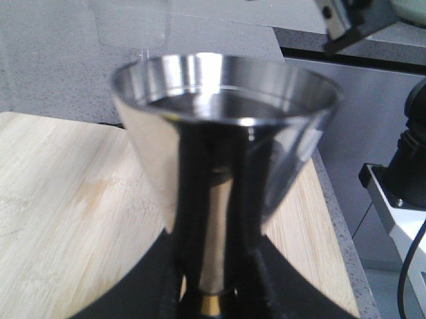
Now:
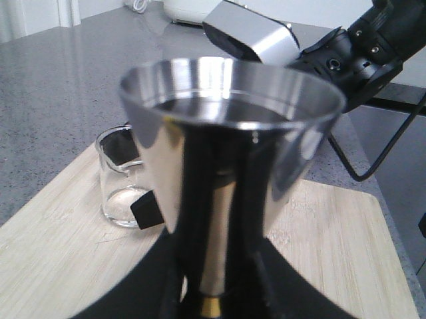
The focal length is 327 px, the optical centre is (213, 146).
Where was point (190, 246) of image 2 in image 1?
on the gripper
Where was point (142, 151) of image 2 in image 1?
moved
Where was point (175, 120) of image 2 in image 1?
moved
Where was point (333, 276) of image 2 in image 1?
hidden
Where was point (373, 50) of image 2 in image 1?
out of view
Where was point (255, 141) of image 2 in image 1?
moved
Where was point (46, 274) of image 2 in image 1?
out of view
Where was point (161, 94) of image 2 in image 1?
moved
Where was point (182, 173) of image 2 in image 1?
moved
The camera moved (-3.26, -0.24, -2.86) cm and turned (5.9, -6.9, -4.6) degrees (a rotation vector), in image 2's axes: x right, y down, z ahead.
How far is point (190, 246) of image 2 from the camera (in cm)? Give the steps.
Same point in image 1: it moves with the camera, so can't triangulate
Depth by eye ~ 7.8 cm
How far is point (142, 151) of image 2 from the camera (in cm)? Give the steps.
Same point in image 1: it moved, so can't triangulate
Depth by eye ~ 8.0 cm
